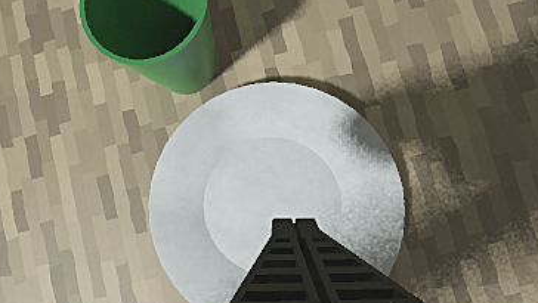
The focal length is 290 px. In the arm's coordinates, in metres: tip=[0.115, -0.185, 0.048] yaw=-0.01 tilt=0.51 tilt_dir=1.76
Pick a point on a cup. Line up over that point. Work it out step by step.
Cup: pixel (151, 13)
Where the gripper would land: (281, 209)
Gap right in the image ≈ -0.094 m
Gap up in the image ≈ 0.147 m
Image right, in the arm's axes = (cos(yaw), sin(yaw)) = (cos(-0.01), sin(-0.01)) = (1.000, -0.010)
Image up, in the arm's axes = (-sin(yaw), cos(yaw)) = (0.010, 1.000)
Move = gap right × image right + gap up × image up = -0.094 × (1.000, -0.010) + 0.147 × (0.010, 1.000) = (-0.093, 0.148) m
Goal = tip + move = (0.115, -0.185) + (-0.093, 0.148) = (0.022, -0.037) m
Length of the move = √((-0.093)² + 0.148²) = 0.175 m
Lined up before the move (within 0.02 m)? 0.175 ≥ 0.02, so no
